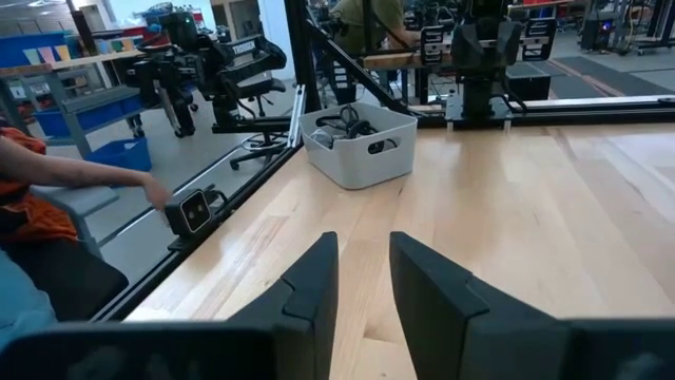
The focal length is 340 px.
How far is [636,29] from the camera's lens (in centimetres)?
414.8

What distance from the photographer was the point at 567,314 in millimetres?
274

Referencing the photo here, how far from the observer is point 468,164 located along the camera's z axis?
54.7 centimetres

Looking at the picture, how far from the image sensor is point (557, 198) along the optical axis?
1.403ft

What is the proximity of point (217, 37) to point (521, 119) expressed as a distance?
0.692 meters

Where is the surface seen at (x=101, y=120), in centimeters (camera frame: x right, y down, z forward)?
(-194.8, -57.7, 280.7)

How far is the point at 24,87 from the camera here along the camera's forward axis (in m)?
2.698

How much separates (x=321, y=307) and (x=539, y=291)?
1.001 ft

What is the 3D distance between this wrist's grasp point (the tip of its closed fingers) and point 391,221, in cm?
32.7

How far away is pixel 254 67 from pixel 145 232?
4.898ft

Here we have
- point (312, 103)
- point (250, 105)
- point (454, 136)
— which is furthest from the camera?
point (250, 105)

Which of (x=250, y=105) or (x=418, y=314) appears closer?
(x=418, y=314)

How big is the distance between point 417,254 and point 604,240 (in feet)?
1.197

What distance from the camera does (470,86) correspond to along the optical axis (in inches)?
26.59

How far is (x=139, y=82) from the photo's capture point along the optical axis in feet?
2.249

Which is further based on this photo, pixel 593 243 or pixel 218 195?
pixel 218 195

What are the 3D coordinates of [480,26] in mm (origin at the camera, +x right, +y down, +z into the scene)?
(210, -240, 499)

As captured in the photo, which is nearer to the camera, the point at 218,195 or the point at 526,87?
the point at 218,195

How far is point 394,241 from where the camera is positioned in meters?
0.100

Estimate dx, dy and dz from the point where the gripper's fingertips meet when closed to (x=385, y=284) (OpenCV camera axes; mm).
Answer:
(36, 73, 224)

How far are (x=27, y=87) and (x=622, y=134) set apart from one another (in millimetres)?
3715

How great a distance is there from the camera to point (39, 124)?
2799mm

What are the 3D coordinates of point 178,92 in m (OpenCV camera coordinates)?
(-0.334, -0.207, 0.718)

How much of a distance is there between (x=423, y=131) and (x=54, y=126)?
314.0 centimetres

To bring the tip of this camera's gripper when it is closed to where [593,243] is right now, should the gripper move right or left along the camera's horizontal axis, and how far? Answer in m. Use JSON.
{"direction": "right", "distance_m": 0.251}

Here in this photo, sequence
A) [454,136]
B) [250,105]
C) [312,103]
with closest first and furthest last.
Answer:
1. [454,136]
2. [312,103]
3. [250,105]

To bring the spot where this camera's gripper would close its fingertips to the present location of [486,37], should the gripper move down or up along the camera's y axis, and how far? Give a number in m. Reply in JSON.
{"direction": "up", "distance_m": 0.244}
